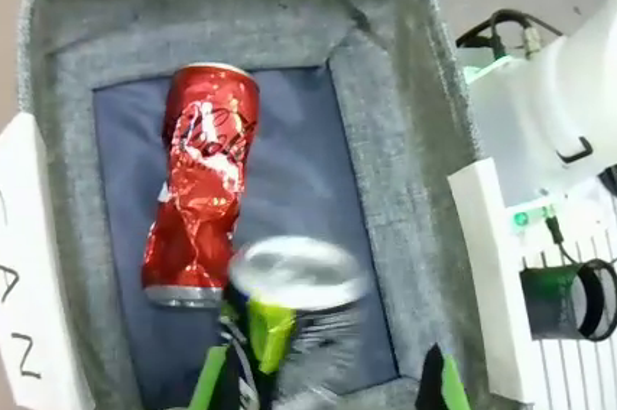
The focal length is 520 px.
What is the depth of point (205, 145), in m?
0.265
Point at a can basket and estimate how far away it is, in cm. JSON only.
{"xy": [406, 156], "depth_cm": 32.2}
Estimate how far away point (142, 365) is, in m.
0.283
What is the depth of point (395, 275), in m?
0.325
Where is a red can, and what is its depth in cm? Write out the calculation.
Position in the image: (201, 186)
Endpoints: (183, 307), (219, 64)
Size in pixels = sqrt((219 - 183)^2 + (307 - 64)^2) = 246 px
Physical size ≈ 12.9 cm
Distance from the camera = focal length * physical size / size in pixels = 520 * 12.9 / 246 = 27.3 cm
